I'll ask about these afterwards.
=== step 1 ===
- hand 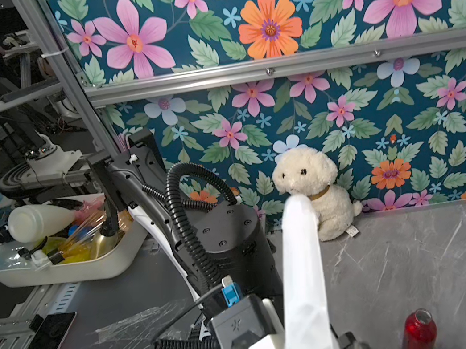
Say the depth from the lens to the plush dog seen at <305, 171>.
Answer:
About 0.657 meters.
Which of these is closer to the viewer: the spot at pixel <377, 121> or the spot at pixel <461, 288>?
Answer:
The spot at pixel <461, 288>.
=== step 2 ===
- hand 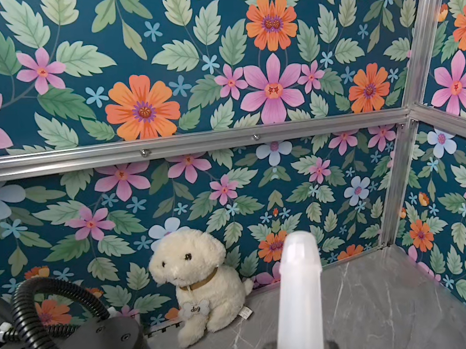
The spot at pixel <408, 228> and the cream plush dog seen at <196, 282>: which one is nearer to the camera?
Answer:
The cream plush dog seen at <196, 282>.
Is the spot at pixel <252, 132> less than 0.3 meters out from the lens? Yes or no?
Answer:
No.
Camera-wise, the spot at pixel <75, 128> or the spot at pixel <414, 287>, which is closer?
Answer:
The spot at pixel <75, 128>.
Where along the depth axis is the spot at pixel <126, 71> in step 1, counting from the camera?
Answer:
About 0.660 meters.
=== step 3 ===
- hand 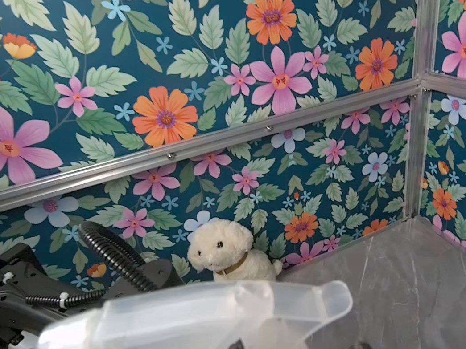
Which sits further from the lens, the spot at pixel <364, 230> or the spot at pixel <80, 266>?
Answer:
The spot at pixel <364, 230>.
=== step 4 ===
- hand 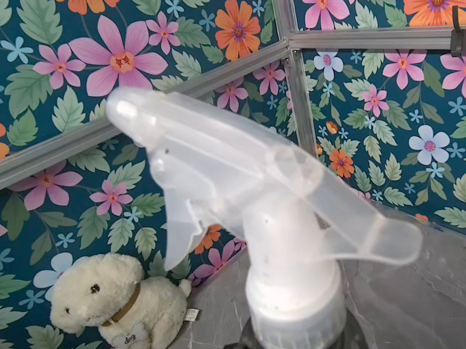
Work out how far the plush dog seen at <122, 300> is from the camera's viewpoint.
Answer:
About 0.573 meters.
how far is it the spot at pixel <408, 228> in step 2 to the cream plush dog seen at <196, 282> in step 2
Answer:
About 0.611 meters.
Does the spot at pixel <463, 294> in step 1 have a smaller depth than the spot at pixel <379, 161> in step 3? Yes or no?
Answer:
Yes.
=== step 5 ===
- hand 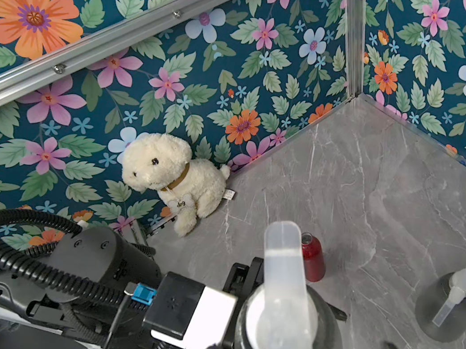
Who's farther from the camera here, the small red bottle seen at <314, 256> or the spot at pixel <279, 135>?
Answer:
The spot at pixel <279, 135>.
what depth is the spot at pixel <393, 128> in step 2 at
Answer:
About 0.751 meters.
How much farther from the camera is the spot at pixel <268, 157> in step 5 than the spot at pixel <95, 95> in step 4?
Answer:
0.270 meters.
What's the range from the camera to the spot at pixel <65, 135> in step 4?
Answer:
About 0.521 meters.
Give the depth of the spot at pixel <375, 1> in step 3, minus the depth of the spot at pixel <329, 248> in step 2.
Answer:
-0.200 meters.
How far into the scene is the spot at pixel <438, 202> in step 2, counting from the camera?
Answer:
About 0.685 meters.
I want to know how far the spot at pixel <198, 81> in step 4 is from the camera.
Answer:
About 0.629 meters.
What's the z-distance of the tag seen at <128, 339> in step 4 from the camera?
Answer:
About 0.582 meters.
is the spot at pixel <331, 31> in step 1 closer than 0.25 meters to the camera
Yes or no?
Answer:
No.
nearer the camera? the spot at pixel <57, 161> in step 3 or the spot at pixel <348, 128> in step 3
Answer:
The spot at pixel <57, 161> in step 3.
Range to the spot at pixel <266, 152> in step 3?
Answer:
About 0.719 meters.
